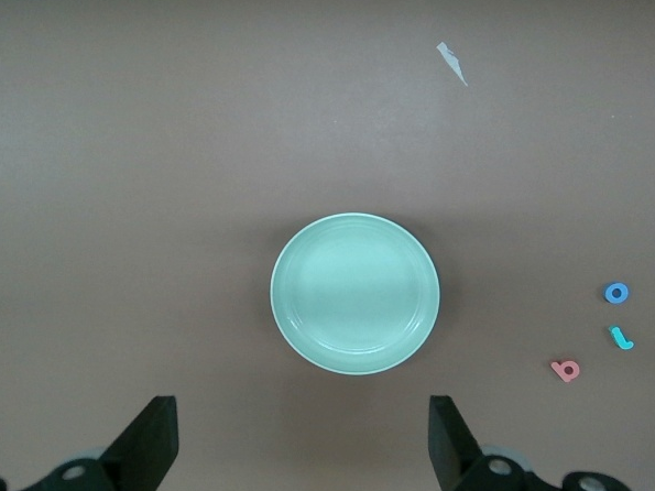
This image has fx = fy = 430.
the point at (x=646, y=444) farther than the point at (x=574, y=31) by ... 7.8 cm
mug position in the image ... not found
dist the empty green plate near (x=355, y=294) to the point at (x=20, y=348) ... 47.1 cm
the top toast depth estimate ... not visible
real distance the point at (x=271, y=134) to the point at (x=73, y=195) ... 26.8 cm
